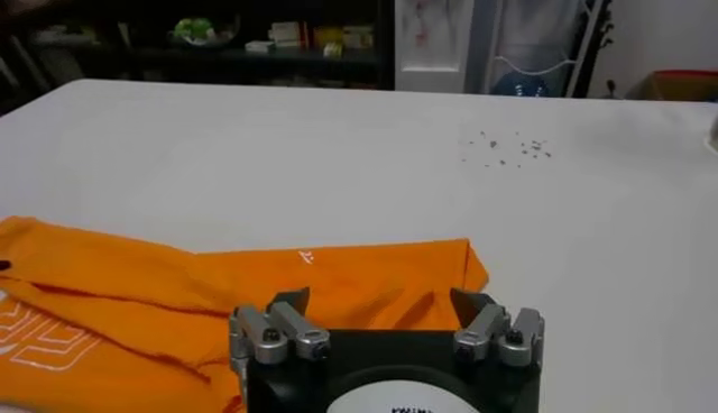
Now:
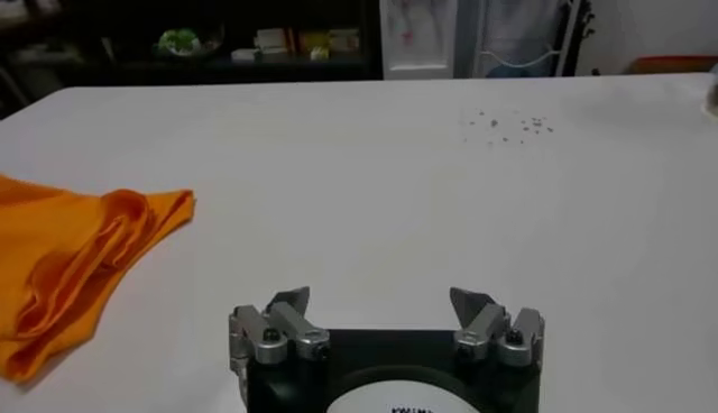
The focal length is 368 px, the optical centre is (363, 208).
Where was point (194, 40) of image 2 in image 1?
[209, 30]
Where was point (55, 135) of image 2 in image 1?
[67, 129]
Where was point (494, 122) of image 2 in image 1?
[493, 143]
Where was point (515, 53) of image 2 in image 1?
[529, 60]
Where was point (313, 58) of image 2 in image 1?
[326, 54]
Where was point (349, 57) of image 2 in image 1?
[362, 55]
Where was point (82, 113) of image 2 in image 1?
[94, 108]
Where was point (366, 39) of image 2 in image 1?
[380, 38]
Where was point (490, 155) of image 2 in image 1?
[488, 179]
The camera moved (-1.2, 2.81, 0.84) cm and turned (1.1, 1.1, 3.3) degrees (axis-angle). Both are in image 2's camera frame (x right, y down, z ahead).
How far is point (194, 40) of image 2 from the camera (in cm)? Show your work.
Match in image 1: (209, 30)
Lens distortion: small
With the camera's turn undone = (209, 30) rotated by (-1.1, -1.1, -3.3) degrees = (192, 46)
Shift in y = 46 - 40 = 6 px, too small to triangulate
Depth ~ 175.3 cm
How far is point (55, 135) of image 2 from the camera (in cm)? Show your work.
Match in image 1: (67, 129)
Lens distortion: small
With the camera's turn undone = (67, 129) rotated by (-1.1, -1.1, -3.3) degrees = (52, 153)
Shift in y = 153 - 135 = 18 px
Pixels from centre = 153 - 208 = -55 px
Depth = (focal length * move down - pixels from centre * move ahead) / shift = (368 * 2.81 - (-55) * 0.84) / 18 = (1034.08 - (-46.2)) / 18 = 1080.28 / 18 = 60.0 cm
